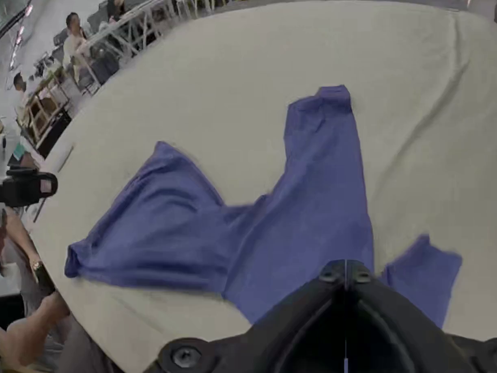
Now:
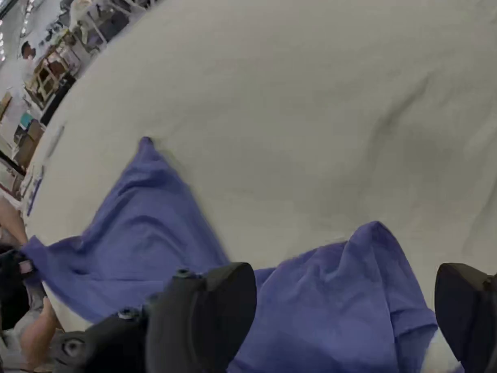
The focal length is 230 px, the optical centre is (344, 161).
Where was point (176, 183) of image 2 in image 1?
[190, 167]
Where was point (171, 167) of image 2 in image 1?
[185, 156]
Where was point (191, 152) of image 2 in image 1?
[199, 146]
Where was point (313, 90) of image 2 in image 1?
[282, 102]
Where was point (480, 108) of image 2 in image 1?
[400, 100]
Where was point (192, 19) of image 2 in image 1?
[187, 59]
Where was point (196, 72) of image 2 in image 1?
[197, 97]
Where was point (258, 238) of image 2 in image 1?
[247, 186]
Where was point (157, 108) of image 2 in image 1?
[169, 123]
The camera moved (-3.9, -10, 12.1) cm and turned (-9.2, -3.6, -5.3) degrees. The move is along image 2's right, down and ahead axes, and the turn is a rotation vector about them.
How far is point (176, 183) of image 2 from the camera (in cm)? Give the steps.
Match in image 1: (190, 167)
Lens distortion: too large to triangulate
Depth by eye ≈ 22.8 cm
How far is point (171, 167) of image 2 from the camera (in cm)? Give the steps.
Match in image 1: (185, 156)
Lens distortion: too large to triangulate
Depth by eye ≈ 24.4 cm
